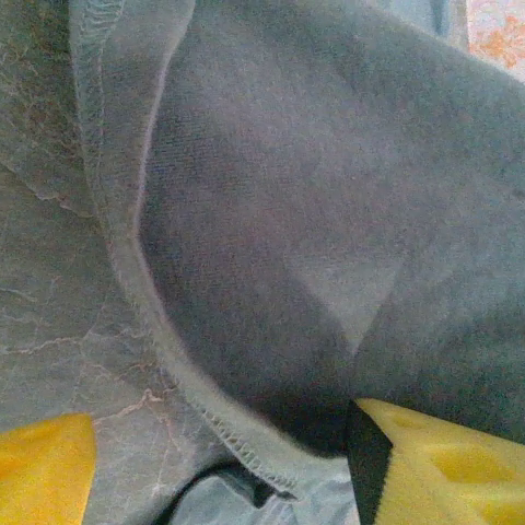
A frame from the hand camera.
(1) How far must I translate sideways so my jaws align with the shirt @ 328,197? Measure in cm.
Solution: I'd say 2.5 cm to the right.
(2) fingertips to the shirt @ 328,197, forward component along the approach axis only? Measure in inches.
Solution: Looks like 1.1 in.
